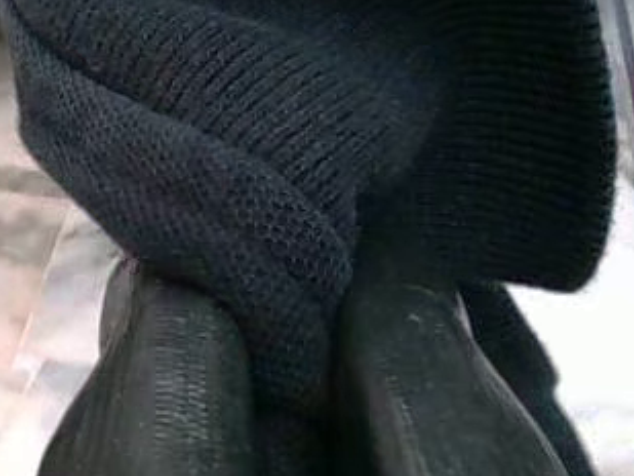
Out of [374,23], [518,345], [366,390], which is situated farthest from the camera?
[518,345]

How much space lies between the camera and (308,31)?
84mm

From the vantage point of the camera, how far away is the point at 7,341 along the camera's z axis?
3.257 ft

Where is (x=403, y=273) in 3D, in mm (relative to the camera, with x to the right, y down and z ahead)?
(8, 3, 78)

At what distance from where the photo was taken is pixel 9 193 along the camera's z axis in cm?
118.8

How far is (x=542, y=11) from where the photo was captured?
8.4cm

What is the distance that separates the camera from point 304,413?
0.069 metres

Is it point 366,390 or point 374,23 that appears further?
point 374,23

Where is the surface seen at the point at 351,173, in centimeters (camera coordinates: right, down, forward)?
(0.3, -0.6, 8.0)

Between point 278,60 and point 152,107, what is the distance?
0.043 ft

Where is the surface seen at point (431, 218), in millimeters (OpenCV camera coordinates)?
(13, -2, 97)

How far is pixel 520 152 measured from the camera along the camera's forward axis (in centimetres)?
9.4

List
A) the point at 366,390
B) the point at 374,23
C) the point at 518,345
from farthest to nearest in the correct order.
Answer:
the point at 518,345 → the point at 374,23 → the point at 366,390

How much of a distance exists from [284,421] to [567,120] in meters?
0.046

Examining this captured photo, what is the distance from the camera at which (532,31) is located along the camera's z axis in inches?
3.38

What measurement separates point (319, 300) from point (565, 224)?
0.128 ft

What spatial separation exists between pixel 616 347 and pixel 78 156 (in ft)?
3.108

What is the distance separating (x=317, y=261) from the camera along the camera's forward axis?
0.236 feet

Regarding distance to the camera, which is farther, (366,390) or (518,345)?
(518,345)

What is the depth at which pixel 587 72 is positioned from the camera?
0.286 feet

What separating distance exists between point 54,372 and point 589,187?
0.943 metres
